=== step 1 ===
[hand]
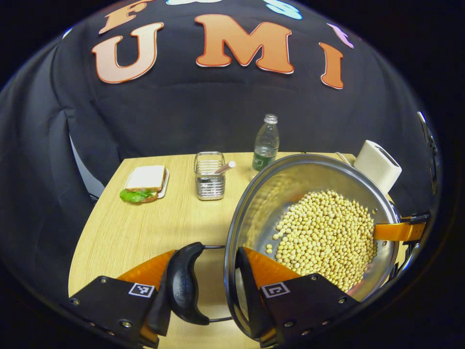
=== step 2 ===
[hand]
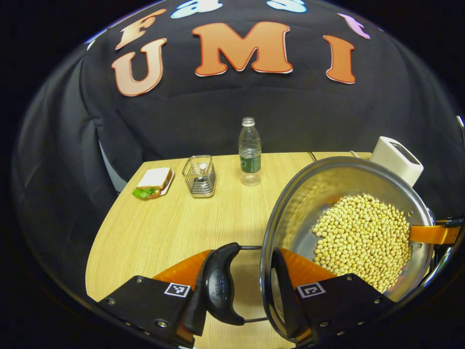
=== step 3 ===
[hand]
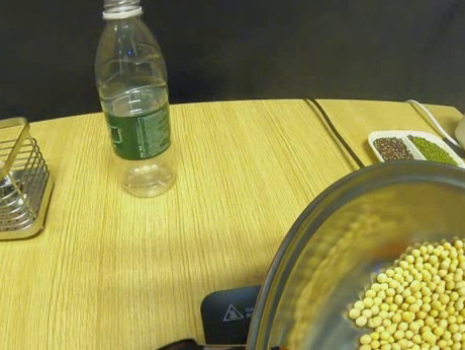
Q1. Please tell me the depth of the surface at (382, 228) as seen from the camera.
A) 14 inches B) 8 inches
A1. B

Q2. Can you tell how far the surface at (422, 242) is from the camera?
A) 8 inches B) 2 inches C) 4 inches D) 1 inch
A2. A

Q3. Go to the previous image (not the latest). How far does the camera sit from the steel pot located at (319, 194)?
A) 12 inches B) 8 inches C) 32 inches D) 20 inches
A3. B

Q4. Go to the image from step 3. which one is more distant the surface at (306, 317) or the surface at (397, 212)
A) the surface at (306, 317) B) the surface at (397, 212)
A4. B

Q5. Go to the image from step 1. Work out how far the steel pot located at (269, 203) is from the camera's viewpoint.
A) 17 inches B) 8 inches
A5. B

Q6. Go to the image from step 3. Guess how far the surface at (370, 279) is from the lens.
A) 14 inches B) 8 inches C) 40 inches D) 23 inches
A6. B

